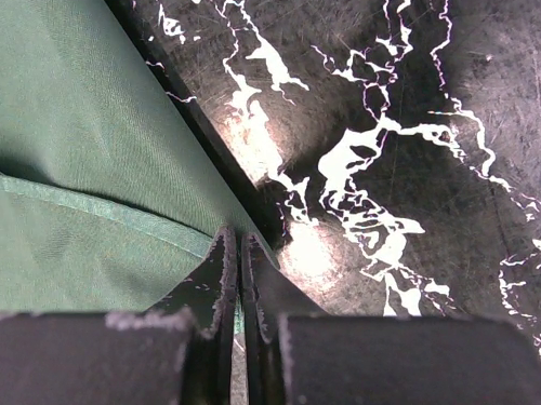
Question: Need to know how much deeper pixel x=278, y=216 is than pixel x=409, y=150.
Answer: About 0.023 meters further away.

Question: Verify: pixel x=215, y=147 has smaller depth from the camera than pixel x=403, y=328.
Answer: no

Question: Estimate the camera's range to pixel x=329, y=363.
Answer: Pixel x=329, y=363 sits about 0.032 meters away.

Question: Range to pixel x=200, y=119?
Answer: Close to 0.152 meters.

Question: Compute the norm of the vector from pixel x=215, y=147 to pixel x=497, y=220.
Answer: Around 0.097 meters, point to point.

